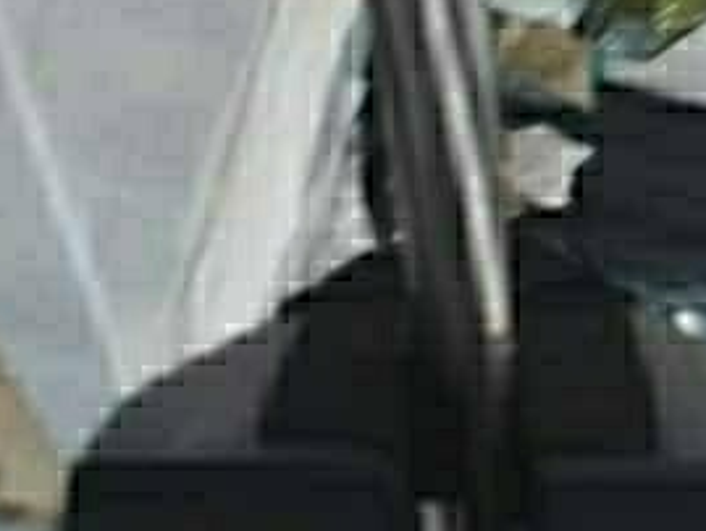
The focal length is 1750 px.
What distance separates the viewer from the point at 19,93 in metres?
0.29

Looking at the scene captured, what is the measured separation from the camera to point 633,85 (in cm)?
162.6

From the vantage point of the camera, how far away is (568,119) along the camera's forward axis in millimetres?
1577

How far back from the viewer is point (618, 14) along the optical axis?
48.76 inches

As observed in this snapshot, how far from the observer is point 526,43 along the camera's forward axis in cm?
147.8

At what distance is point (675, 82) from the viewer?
1.60m
